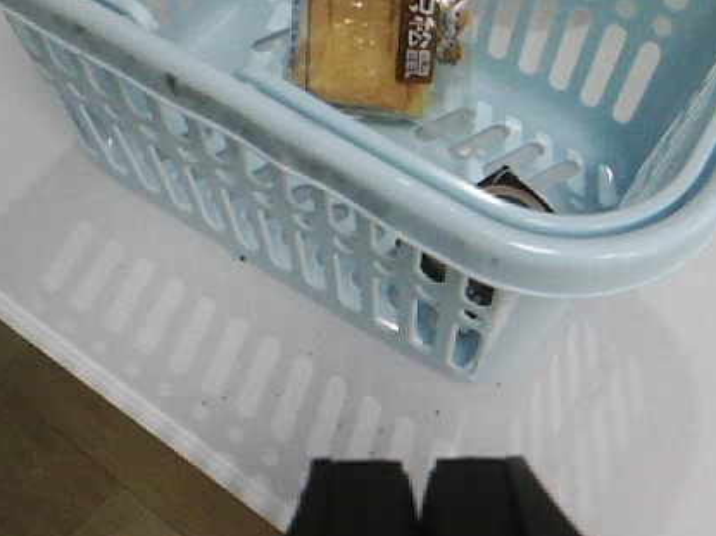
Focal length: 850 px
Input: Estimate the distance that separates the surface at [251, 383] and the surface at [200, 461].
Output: 4.2 centimeters
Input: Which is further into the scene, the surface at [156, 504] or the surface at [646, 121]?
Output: the surface at [156, 504]
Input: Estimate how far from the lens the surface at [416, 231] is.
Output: 23.9 centimeters
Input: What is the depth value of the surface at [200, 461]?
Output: 38.4 centimeters
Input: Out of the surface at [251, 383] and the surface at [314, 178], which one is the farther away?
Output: the surface at [251, 383]
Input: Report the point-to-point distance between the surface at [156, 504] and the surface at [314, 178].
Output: 96.7 centimeters
